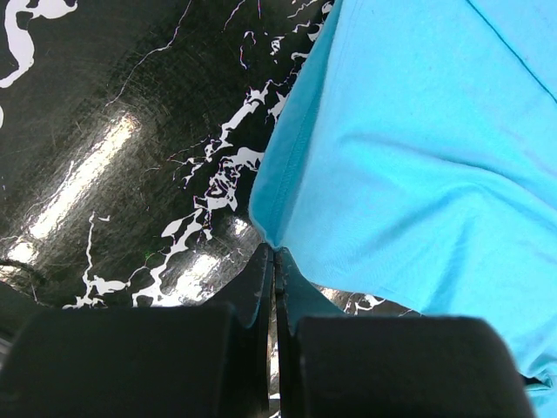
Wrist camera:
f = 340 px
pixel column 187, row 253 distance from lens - 0.223 metres.
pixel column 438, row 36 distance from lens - 0.241 metres.
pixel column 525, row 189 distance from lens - 0.280 metres.
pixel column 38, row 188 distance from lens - 0.194 metres.
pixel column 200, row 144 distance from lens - 0.214 metres.
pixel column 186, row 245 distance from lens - 0.222 metres.
